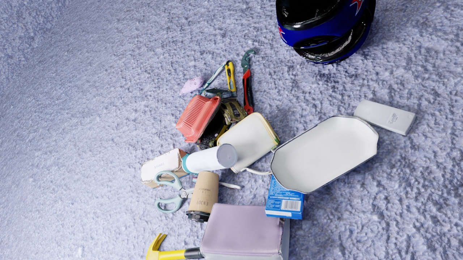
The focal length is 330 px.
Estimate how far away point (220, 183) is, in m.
0.987
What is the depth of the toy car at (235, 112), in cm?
104.6
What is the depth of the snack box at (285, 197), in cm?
81.6
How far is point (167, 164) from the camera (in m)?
1.073
